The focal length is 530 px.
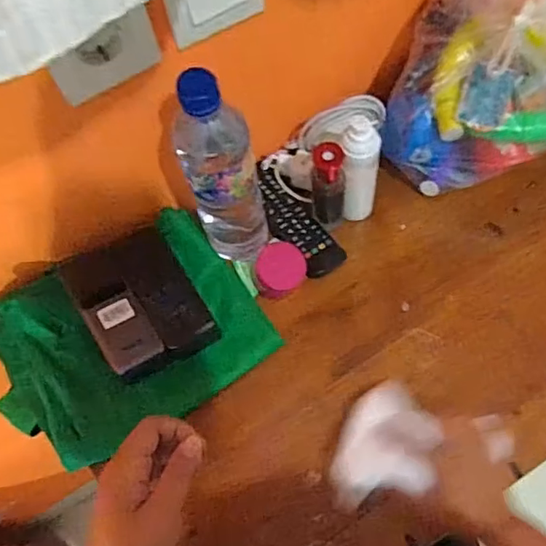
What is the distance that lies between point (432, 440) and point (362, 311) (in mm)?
163

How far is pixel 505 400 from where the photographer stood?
513 mm

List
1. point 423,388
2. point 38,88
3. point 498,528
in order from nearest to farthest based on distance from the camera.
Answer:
point 498,528, point 38,88, point 423,388

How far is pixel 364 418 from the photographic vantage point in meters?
0.499

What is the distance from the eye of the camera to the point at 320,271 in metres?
0.595

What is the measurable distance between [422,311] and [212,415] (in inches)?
9.98

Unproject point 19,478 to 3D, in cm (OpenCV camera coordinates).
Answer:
(-47.1, 39.6, 98.9)

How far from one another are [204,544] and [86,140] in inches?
15.40

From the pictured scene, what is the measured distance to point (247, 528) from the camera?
0.490 metres

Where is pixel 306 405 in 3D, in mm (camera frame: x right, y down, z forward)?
(37, 145, 540)

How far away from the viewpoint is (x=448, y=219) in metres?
0.621

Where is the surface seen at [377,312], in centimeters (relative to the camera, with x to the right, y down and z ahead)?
(11.7, 5.0, 57.8)

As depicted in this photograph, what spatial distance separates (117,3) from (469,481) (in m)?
0.446

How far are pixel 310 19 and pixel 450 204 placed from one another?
0.325 meters

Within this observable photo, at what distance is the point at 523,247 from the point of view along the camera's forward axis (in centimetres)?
59.4

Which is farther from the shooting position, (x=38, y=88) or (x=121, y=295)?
(x=121, y=295)

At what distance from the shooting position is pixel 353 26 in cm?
77.8

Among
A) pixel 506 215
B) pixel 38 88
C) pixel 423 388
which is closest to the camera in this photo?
pixel 38 88

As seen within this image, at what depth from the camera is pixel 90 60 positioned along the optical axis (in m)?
0.476

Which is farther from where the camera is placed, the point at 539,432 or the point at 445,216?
the point at 445,216

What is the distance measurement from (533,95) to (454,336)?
25.4 centimetres

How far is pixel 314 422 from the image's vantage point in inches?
20.87
